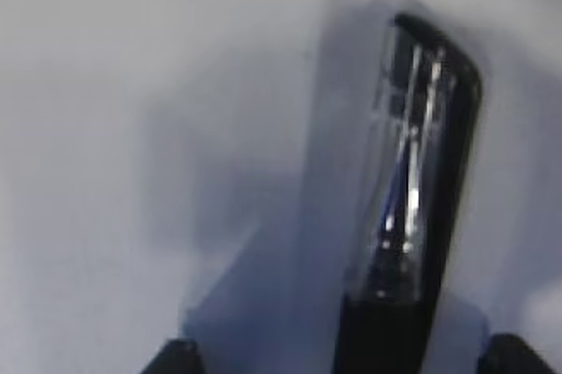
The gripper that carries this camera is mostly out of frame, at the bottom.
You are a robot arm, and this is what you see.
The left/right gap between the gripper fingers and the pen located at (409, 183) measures 1.0 cm to the right.
